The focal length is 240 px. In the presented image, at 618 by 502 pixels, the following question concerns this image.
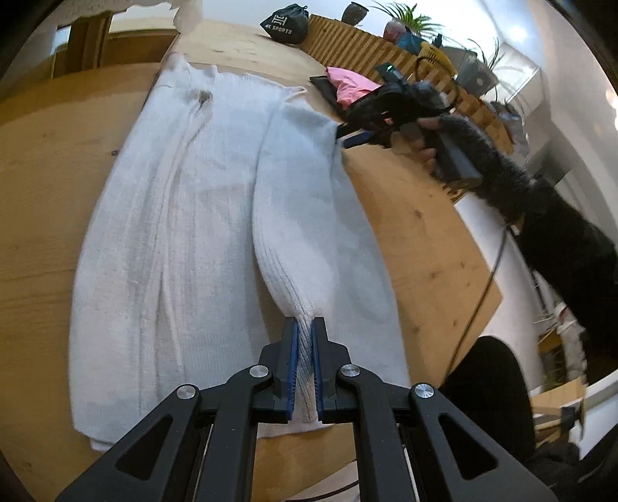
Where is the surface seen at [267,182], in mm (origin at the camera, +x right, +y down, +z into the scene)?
(-35, -73, 204)

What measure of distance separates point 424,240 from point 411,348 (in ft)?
0.57

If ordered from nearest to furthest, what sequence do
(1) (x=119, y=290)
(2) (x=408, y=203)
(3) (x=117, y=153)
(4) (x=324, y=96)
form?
1. (1) (x=119, y=290)
2. (3) (x=117, y=153)
3. (2) (x=408, y=203)
4. (4) (x=324, y=96)

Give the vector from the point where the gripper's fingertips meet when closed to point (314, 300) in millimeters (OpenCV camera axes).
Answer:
(5, -13, 4)

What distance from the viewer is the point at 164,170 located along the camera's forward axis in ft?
0.52

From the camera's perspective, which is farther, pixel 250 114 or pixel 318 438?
pixel 250 114

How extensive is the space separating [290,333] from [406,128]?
20.4 centimetres

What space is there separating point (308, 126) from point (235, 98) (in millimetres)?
118

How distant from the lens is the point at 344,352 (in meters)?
0.10

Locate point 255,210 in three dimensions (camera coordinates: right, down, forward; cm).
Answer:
(-4.0, -4.2, 18.2)

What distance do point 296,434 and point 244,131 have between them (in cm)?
29.3

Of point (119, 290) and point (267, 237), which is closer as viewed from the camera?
point (119, 290)

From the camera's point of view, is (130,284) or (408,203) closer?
(130,284)

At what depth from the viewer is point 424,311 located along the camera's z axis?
0.770 ft

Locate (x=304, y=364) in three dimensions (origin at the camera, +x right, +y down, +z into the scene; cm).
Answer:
(-0.1, 5.0, 11.1)

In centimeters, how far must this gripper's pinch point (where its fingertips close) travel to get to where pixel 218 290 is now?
6.1

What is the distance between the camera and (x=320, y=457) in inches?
4.64

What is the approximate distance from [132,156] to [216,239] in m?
0.12

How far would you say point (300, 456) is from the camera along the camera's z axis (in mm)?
113

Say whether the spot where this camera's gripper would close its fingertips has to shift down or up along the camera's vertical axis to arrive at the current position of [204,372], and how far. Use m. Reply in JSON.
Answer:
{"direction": "down", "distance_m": 0.028}

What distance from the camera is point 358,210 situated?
0.25 meters

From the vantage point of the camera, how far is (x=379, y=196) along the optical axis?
30.7 centimetres

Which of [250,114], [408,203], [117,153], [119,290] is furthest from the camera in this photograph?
[408,203]

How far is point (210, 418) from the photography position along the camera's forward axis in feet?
0.20

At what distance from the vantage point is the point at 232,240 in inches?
6.62

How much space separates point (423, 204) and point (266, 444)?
0.42 m

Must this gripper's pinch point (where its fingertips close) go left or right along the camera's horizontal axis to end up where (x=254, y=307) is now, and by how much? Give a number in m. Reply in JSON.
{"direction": "left", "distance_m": 0.034}
